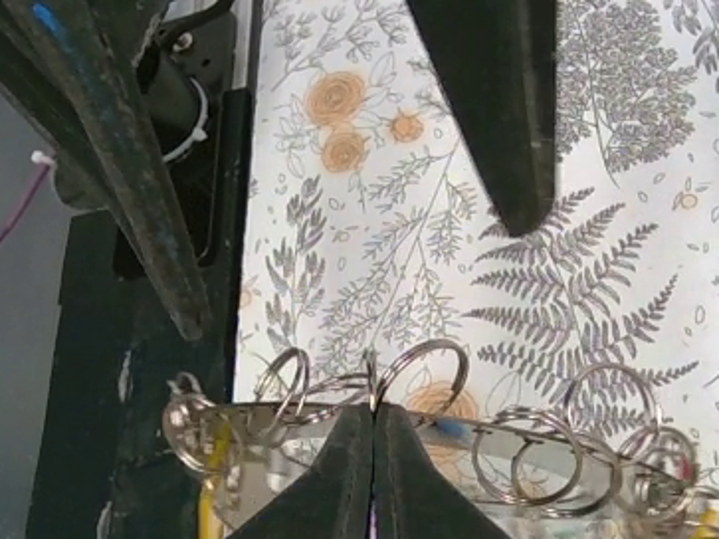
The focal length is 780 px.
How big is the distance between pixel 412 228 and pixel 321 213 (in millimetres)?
58

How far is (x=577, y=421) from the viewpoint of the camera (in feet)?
1.13

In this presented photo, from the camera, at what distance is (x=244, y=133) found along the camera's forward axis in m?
0.51

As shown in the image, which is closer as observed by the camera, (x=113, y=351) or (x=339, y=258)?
(x=339, y=258)

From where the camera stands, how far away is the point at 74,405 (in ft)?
1.50

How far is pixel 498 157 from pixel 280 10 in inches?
16.88

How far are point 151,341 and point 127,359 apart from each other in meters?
0.02

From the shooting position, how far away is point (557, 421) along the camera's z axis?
33.5 cm

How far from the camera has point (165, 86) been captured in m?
0.47

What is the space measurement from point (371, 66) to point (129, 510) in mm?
292

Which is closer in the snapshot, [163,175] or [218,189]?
[163,175]

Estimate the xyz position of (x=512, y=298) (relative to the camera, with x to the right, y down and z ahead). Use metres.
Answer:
(0.075, 0.014, 0.382)

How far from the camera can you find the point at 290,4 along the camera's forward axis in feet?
1.75

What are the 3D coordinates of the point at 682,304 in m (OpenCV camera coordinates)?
(0.147, 0.016, 0.350)

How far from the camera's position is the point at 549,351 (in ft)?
1.19

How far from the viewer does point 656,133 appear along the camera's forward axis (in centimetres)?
39.2

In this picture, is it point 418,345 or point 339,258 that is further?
point 339,258

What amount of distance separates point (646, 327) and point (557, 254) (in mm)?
58

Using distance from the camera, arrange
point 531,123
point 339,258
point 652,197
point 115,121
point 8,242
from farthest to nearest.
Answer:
point 8,242 > point 339,258 > point 652,197 > point 531,123 > point 115,121

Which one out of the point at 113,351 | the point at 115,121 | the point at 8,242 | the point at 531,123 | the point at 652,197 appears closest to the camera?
the point at 115,121

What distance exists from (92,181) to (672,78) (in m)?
0.35

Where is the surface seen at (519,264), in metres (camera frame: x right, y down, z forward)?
(0.080, -0.002, 0.388)

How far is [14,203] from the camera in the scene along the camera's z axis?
1.825ft
